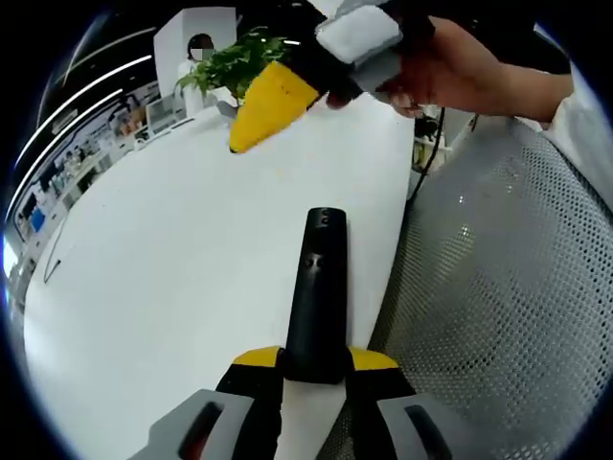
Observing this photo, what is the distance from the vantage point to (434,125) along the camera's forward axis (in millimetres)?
974

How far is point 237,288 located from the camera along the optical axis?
0.513 ft

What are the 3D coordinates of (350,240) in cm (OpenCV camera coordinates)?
(3.1, -0.4, 18.5)

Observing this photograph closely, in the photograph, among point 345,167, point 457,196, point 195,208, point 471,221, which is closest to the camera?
point 471,221

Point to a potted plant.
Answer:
(235, 67)

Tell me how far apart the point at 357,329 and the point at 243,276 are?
0.335 feet

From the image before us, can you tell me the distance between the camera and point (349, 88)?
83mm

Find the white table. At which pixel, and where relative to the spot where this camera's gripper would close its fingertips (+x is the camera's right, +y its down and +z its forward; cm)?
(172,278), offset (-13.9, -1.7, 3.7)

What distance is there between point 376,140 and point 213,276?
375mm

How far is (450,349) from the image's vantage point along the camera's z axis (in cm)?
9.6

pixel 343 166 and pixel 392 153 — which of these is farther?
pixel 392 153

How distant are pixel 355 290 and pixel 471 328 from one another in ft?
0.297

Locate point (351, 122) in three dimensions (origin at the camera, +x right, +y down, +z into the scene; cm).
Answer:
(8.9, -30.9, 44.0)

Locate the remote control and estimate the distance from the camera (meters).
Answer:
(318, 287), 0.129 meters

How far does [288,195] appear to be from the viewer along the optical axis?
0.234 meters

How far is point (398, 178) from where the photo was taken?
0.842 feet

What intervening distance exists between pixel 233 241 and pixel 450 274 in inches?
7.75

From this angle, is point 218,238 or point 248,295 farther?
point 218,238

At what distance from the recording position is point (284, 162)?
29.1 cm

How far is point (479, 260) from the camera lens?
0.356 ft
